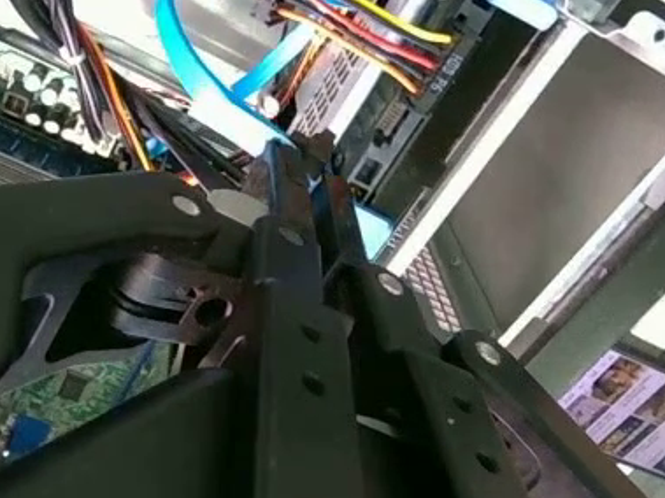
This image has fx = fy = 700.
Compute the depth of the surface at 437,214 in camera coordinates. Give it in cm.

21.2 cm

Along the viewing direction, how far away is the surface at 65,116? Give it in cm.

31.7 cm

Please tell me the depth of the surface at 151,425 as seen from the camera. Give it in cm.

7.5 cm

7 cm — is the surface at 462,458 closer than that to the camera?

No

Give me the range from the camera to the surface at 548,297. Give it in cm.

21.6 cm

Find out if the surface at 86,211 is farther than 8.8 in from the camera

No

